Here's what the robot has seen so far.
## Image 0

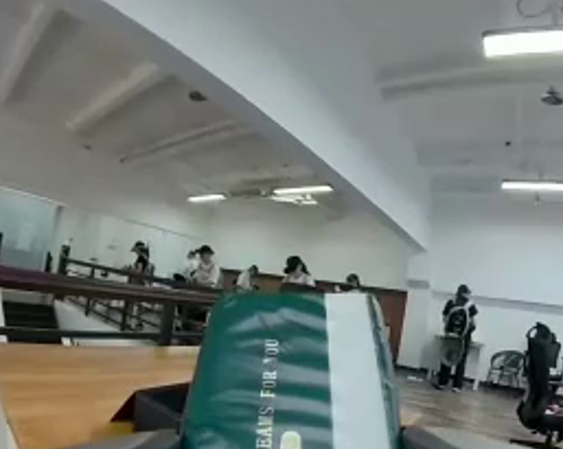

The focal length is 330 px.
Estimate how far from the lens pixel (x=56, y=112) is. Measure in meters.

5.56

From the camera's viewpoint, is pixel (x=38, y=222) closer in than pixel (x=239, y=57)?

No.

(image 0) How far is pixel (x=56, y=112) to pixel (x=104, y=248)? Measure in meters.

2.78

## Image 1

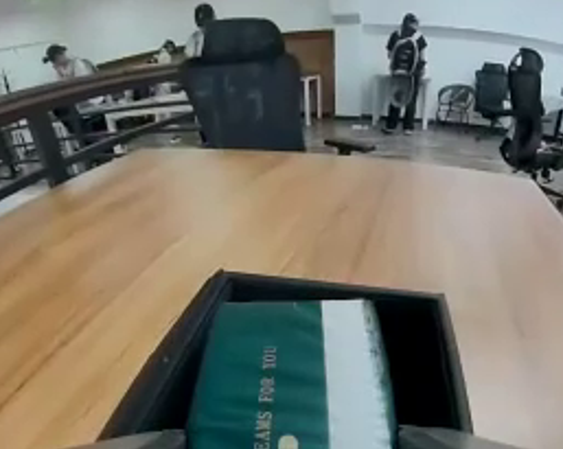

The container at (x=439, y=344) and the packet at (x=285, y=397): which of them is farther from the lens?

container

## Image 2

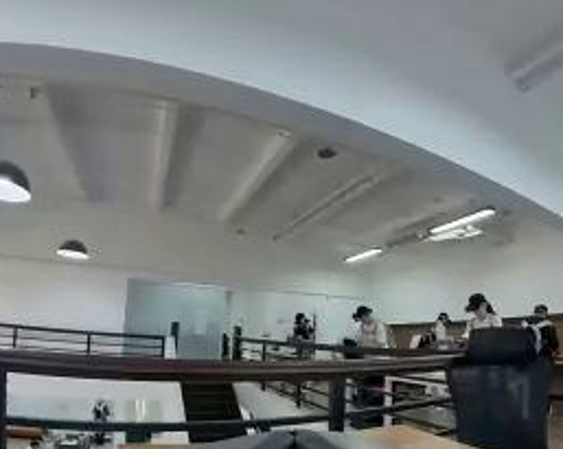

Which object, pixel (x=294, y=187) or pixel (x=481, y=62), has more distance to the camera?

pixel (x=294, y=187)

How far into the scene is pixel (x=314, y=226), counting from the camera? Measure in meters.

6.38

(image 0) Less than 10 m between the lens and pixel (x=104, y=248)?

Yes.

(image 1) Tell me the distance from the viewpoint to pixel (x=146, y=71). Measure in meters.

1.17

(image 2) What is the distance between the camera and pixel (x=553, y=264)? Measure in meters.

4.22

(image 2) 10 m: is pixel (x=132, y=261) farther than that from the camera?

No.

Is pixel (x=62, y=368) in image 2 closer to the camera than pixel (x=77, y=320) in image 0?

Yes.

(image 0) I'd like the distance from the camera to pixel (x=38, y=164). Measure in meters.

5.29

